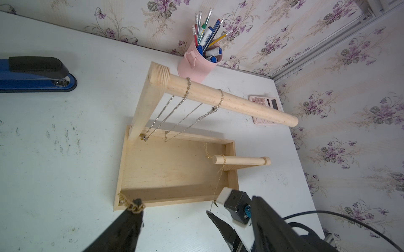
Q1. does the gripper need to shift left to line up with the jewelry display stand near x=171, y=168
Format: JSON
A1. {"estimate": true}

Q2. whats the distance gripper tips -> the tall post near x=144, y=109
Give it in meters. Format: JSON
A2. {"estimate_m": 0.112}

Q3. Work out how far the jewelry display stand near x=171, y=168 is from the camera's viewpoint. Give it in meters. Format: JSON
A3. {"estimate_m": 0.350}

